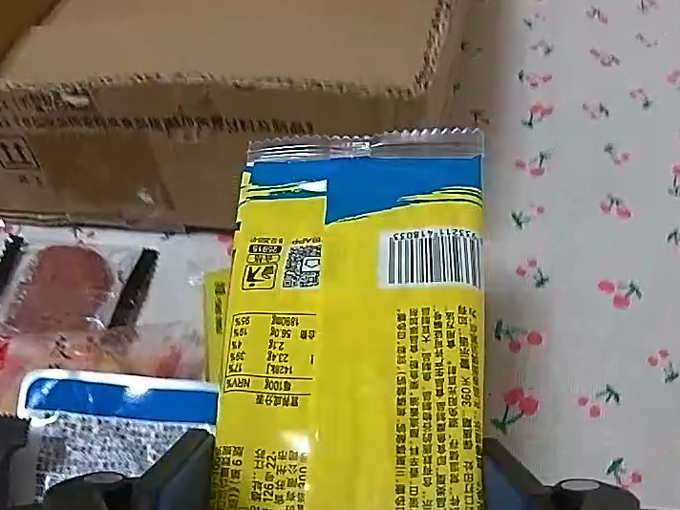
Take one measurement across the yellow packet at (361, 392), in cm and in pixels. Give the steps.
Real size ≈ 5.4 cm
Edge pixels: (220, 395), (484, 390)
Size in the image = √((484 - 220)² + (395 - 390)²) = 264 px
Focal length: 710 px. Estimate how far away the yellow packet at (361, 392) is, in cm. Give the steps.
Distance = focal length × real size / size in the image = 710 × 5.4 / 264 = 14.5 cm
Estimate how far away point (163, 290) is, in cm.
27.0
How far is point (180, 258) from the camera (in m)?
0.279
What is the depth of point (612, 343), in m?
0.242
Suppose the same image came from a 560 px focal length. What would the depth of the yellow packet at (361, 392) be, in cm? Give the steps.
Distance = focal length × real size / size in the image = 560 × 5.4 / 264 = 11.5 cm
